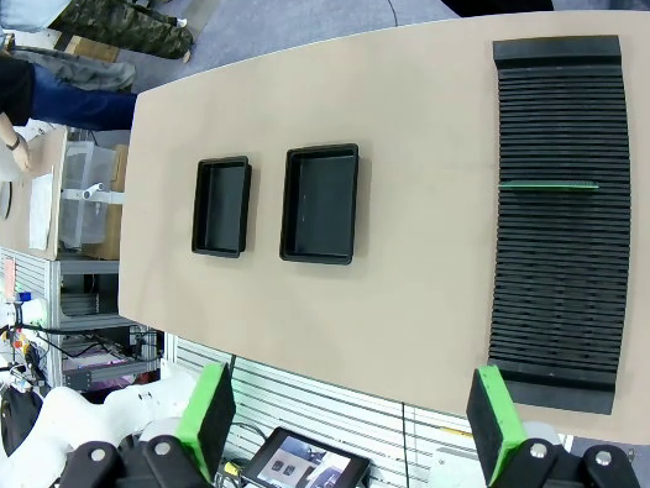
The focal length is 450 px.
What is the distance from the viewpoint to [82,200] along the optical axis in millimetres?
1952

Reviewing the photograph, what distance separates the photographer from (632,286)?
0.464 meters

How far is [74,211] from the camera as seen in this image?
196.8 cm

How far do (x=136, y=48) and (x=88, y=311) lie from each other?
1.470 m

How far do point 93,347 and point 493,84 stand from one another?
2.310 metres

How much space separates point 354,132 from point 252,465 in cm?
70.7

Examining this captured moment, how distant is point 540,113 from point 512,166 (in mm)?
84

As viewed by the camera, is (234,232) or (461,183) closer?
(461,183)

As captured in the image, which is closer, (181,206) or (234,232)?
(234,232)

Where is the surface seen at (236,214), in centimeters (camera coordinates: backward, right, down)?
(-84.9, -17.2, -5.8)

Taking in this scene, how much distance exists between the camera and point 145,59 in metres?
2.602

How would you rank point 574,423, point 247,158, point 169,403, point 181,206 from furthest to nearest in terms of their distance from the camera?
point 169,403
point 181,206
point 247,158
point 574,423

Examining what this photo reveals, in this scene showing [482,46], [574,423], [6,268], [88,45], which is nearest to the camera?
[574,423]

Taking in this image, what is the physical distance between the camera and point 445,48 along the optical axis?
62.2 cm

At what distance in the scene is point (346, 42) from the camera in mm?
722

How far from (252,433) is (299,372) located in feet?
1.201

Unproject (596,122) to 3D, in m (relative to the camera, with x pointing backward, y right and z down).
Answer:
(-0.480, 0.346, -0.158)

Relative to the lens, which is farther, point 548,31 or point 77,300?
point 77,300

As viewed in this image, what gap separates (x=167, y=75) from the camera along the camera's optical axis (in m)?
2.437

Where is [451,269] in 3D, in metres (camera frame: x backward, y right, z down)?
(-0.610, 0.179, 0.037)

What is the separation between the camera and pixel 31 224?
183.4cm

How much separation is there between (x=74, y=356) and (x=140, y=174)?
1.372 metres

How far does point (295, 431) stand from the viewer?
92.7 cm
